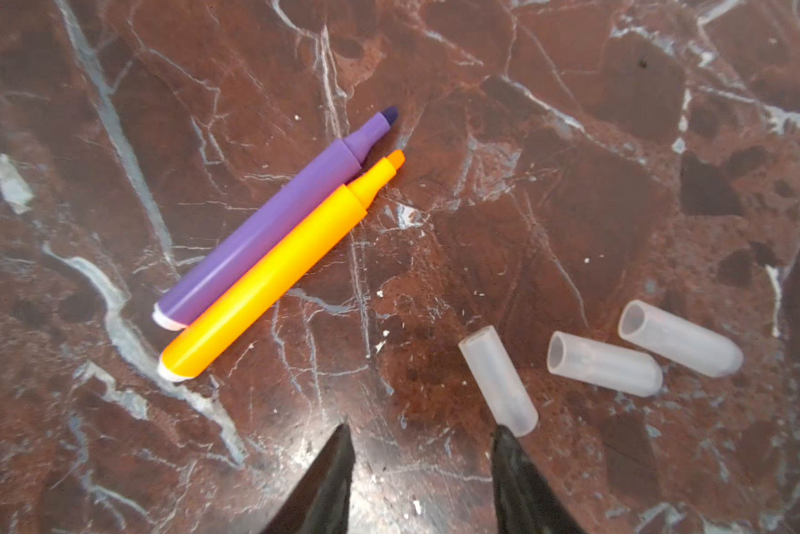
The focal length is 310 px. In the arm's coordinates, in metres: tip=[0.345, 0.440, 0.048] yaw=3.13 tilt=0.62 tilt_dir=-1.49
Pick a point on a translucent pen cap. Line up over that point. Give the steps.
Translucent pen cap: pixel (485, 355)
Going straight down, the gripper lands at: (419, 407)
Error right in the image ≈ 0.026 m
Error up in the image ≈ 0.020 m
Image right, in the arm's axes = (cos(yaw), sin(yaw)) = (cos(3.13), sin(3.13)) = (-1.000, 0.012)
Image up, in the arm's axes = (-sin(yaw), cos(yaw)) = (-0.012, -1.000)
Move = error right · image right + error up · image up = 0.026 · (-1.000, 0.012) + 0.020 · (-0.012, -1.000) = (-0.026, -0.020) m
Goal = tip + move = (0.345, 0.440) + (-0.026, -0.020) = (0.319, 0.420) m
Length of the move = √((-0.026)² + (-0.020)²) = 0.033 m
Lined up to begin with (within 0.02 m)? 0.033 ≥ 0.02, so no
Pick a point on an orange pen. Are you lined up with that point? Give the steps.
Orange pen: pixel (206, 337)
Going straight down, the gripper lands at: (419, 407)
Error right in the image ≈ -0.081 m
Error up in the image ≈ 0.027 m
Image right, in the arm's axes = (cos(yaw), sin(yaw)) = (cos(3.13), sin(3.13)) = (-1.000, 0.012)
Image up, in the arm's axes = (-sin(yaw), cos(yaw)) = (-0.012, -1.000)
Move = error right · image right + error up · image up = -0.081 · (-1.000, 0.012) + 0.027 · (-0.012, -1.000) = (0.081, -0.028) m
Goal = tip + move = (0.345, 0.440) + (0.081, -0.028) = (0.426, 0.412) m
Length of the move = √(0.081² + (-0.028)²) = 0.086 m
Lined up (within 0.02 m)? 0.086 ≥ 0.02, so no
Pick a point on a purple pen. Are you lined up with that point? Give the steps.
Purple pen: pixel (336, 165)
Going straight down, the gripper lands at: (419, 407)
Error right in the image ≈ -0.032 m
Error up in the image ≈ 0.091 m
Image right, in the arm's axes = (cos(yaw), sin(yaw)) = (cos(3.13), sin(3.13)) = (-1.000, 0.012)
Image up, in the arm's axes = (-sin(yaw), cos(yaw)) = (-0.012, -1.000)
Move = error right · image right + error up · image up = -0.032 · (-1.000, 0.012) + 0.091 · (-0.012, -1.000) = (0.031, -0.091) m
Goal = tip + move = (0.345, 0.440) + (0.031, -0.091) = (0.376, 0.349) m
Length of the move = √(0.031² + (-0.091)²) = 0.096 m
Lined up (within 0.02 m)? 0.096 ≥ 0.02, so no
